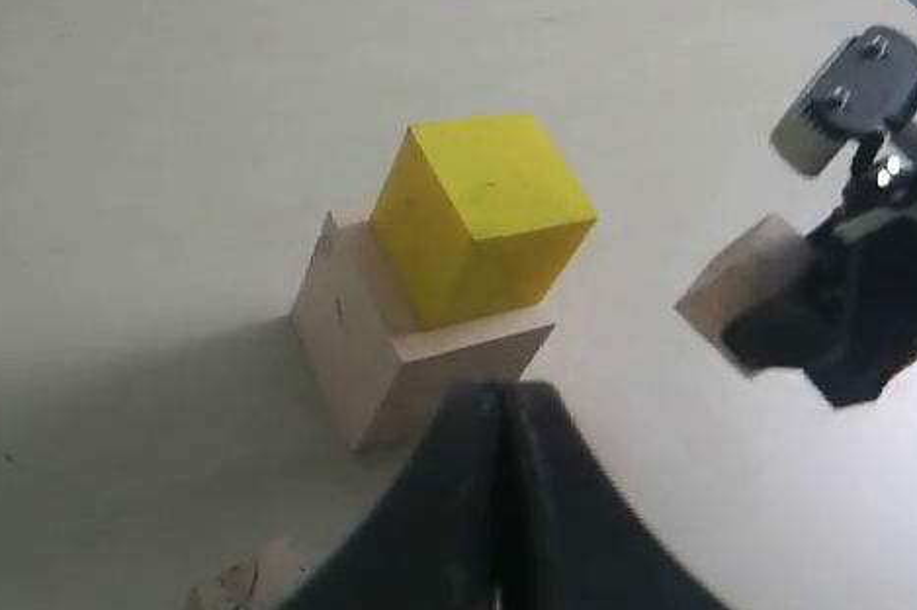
**If I'm looking through this camera, how far away is the yellow cube at pixel <483, 212>? Reply in plain English.**
The yellow cube at pixel <483, 212> sits 350mm from the camera.

**If I'm looking through this camera, how far away is the small cube at pixel <382, 368>? Reply in plain English.**
The small cube at pixel <382, 368> sits 381mm from the camera.

**Could you tell me the width of the yellow cube at pixel <483, 212>? Reply in plain English.**
Width-wise, the yellow cube at pixel <483, 212> comes in at 80mm.

